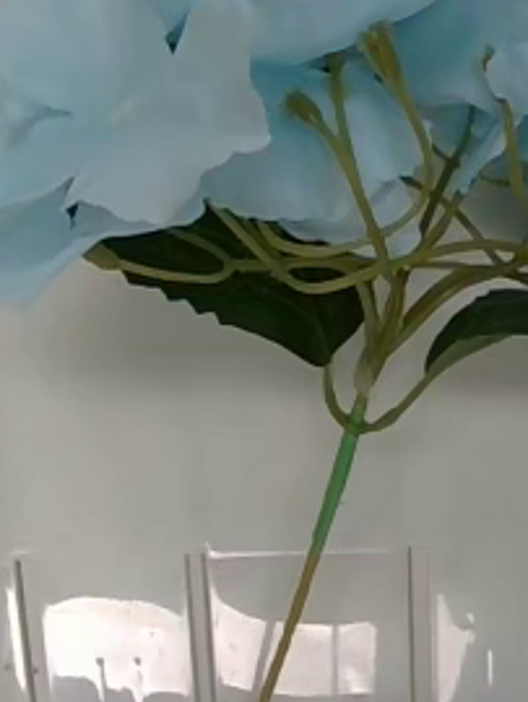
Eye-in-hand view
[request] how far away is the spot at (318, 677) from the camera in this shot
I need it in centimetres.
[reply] I'd say 29.2cm.
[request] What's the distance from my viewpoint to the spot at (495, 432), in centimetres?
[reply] Somewhere near 27.2cm.
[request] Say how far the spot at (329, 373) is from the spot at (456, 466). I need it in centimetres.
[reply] Approximately 4.4cm.
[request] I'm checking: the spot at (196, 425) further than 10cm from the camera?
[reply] yes
